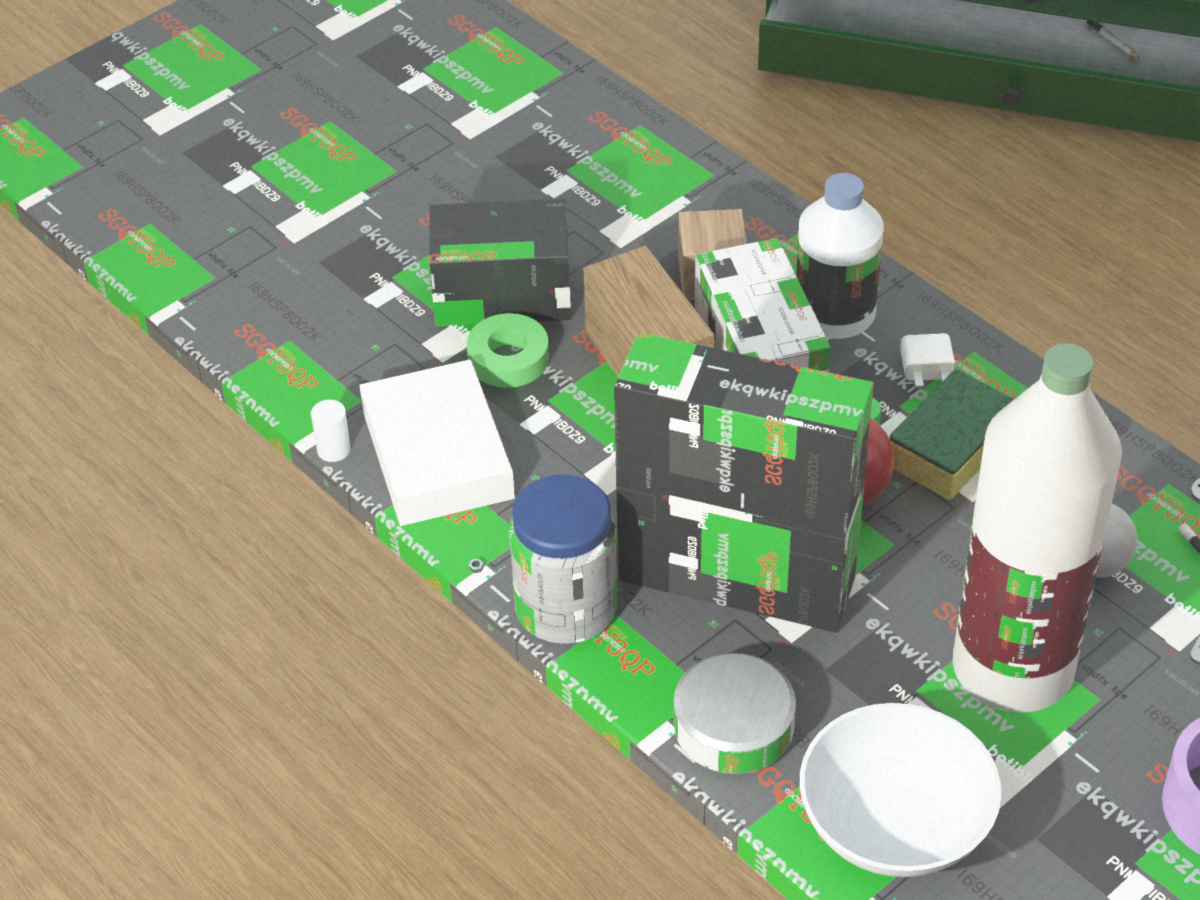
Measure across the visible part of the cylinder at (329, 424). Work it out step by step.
Actual span ≈ 4.9 cm
Edge pixels: (326, 400), (335, 460)
Span in the image = √((335 − 326)² + (460 − 400)²) = 61 px
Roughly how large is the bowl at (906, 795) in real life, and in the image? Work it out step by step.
Actual span ≈ 12.8 cm
Edge pixels: (833, 721), (966, 855)
Span in the image = √((966 − 833)² + (855 − 721)²) = 189 px
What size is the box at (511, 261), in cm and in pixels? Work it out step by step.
Actual span ≈ 11.0 cm
Edge pixels: (430, 265), (567, 259)
Span in the image = √((567 − 430)² + (265 − 259)²) = 137 px
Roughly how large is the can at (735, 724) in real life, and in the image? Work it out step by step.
Actual span ≈ 8.7 cm
Edge pixels: (735, 653), (735, 773)
Span in the image = 773 − 653 = 120 px
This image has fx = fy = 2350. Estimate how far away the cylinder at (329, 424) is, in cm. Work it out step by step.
Depth = focal length × actual span ÷ span in the image = 2350 × 4.9 ÷ 61 = 188.8 cm
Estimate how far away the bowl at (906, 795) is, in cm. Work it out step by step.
Depth = focal length × actual span ÷ span in the image = 2350 × 12.8 ÷ 189 = 159.2 cm
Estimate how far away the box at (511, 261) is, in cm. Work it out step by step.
Depth = focal length × actual span ÷ span in the image = 2350 × 11.0 ÷ 137 = 188.7 cm
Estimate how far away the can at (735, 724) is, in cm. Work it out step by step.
Depth = focal length × actual span ÷ span in the image = 2350 × 8.7 ÷ 120 = 170.4 cm
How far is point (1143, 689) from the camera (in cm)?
168.2
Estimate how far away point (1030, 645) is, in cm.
161.3
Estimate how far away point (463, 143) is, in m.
2.10
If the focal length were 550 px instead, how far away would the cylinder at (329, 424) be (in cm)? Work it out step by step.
Depth = focal length × actual span ÷ span in the image = 550 × 4.9 ÷ 61 = 44.2 cm
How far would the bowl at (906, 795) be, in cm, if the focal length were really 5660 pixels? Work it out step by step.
Depth = focal length × actual span ÷ span in the image = 5660 × 12.8 ÷ 189 = 383.3 cm
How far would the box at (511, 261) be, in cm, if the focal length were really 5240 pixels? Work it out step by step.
Depth = focal length × actual span ÷ span in the image = 5240 × 11.0 ÷ 137 = 420.7 cm
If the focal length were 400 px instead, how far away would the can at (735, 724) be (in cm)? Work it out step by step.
Depth = focal length × actual span ÷ span in the image = 400 × 8.7 ÷ 120 = 29.0 cm
